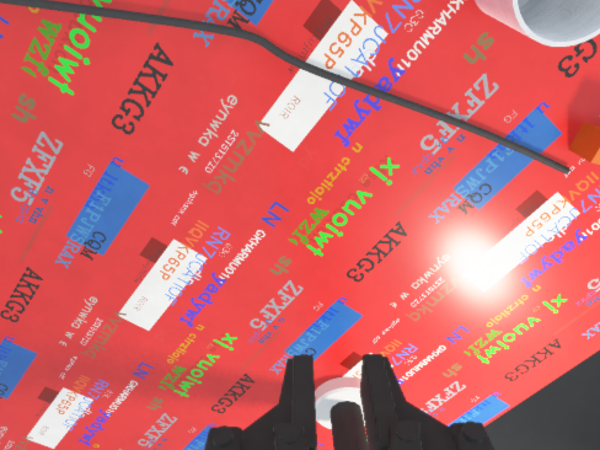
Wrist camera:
Does the camera see the surface at <587, 247> from a shorter distance than the surface at <499, 381>? Yes
Does the camera see the surface at <544, 263> from a shorter distance than the surface at <296, 22>? No
Does the camera see the surface at <178, 322> from a shorter distance than the surface at <435, 76>? No
Estimate the true distance between the surface at <178, 322> and the surface at <296, 22>. Use mm. 360mm
What's the z-distance of the surface at <472, 401> from the camera in mm? 603mm
